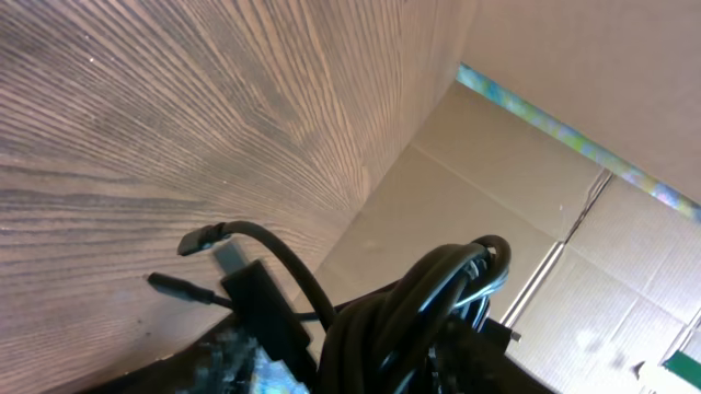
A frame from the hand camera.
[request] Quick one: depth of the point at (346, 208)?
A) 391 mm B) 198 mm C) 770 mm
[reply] C)
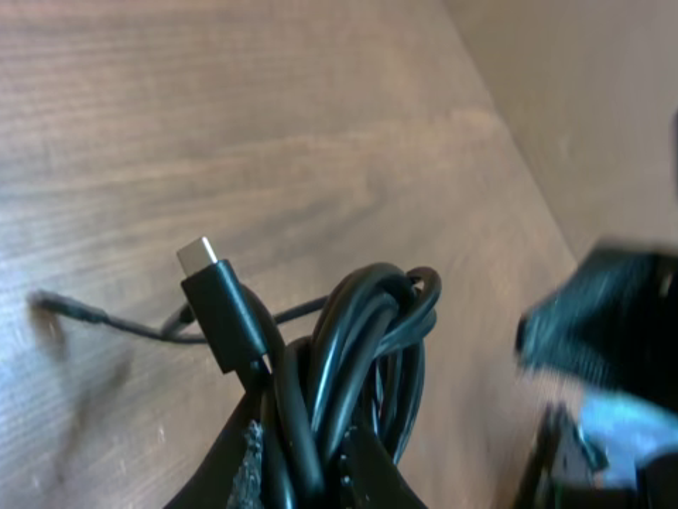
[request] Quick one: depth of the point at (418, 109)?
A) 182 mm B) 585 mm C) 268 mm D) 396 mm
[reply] B)
